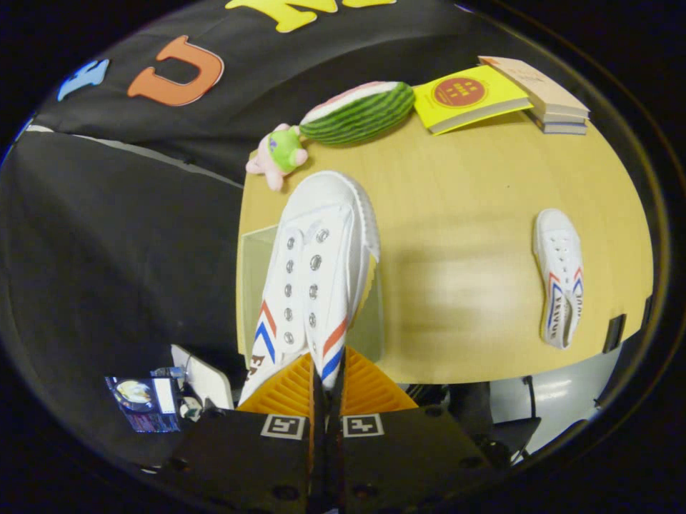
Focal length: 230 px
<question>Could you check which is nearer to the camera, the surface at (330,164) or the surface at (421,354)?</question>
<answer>The surface at (421,354).</answer>
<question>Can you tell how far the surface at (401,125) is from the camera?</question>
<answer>47.0 cm.</answer>
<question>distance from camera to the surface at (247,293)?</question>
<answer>39.0 cm.</answer>
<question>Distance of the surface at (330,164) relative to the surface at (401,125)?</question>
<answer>22.3 cm.</answer>
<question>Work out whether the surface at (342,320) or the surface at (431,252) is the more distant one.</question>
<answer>The surface at (431,252).</answer>
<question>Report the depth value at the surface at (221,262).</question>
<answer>100.0 cm.</answer>
